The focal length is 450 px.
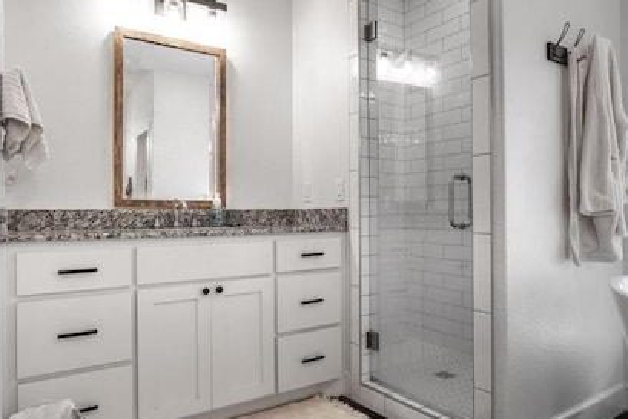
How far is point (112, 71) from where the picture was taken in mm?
2314

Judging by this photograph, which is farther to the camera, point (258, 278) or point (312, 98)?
point (312, 98)

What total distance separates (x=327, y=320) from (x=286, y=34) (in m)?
1.81

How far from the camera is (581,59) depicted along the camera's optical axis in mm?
1955

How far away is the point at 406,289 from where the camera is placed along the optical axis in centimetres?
248

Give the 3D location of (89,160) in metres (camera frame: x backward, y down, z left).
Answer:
(-2.25, -0.25, 1.15)

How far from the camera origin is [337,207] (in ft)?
8.12

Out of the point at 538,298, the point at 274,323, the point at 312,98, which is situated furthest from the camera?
the point at 312,98

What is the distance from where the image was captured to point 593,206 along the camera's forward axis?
186 centimetres

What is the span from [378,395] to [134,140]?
5.96 feet

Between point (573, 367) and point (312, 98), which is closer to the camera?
point (573, 367)

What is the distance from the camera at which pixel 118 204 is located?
90.7 inches

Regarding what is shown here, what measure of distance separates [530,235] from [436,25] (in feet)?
4.10

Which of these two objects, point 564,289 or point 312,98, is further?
point 312,98

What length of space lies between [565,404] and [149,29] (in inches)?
108

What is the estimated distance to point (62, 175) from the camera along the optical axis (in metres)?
2.17

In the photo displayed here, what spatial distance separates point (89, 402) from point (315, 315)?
1.09 m

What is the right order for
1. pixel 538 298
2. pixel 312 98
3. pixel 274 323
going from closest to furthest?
pixel 538 298 < pixel 274 323 < pixel 312 98

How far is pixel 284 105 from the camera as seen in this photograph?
2879mm

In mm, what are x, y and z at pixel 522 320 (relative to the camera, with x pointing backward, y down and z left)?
(-1767, 434, -815)

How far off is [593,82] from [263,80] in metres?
1.75

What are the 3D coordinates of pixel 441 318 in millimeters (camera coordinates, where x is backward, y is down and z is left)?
(-2352, 573, -664)

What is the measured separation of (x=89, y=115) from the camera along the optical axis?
7.39 ft
